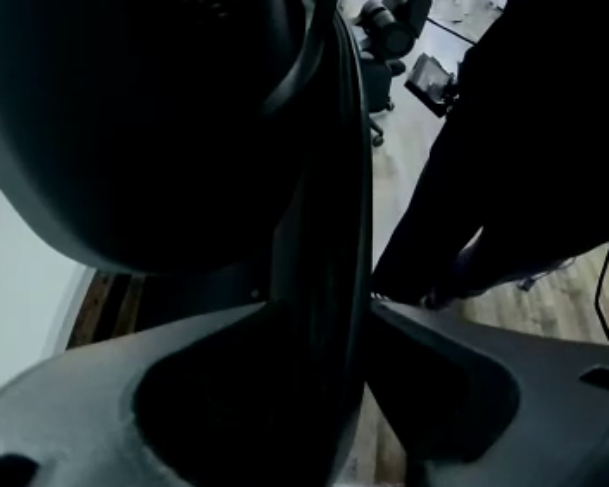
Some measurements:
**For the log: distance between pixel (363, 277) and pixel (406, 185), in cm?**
132.3 centimeters

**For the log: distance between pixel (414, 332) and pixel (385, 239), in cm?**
113.9 centimeters

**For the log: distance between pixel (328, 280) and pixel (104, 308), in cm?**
139.2 centimeters

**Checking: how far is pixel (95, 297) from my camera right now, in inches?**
41.4 inches

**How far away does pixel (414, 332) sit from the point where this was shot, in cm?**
7.6 centimeters

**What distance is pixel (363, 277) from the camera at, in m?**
0.097 meters

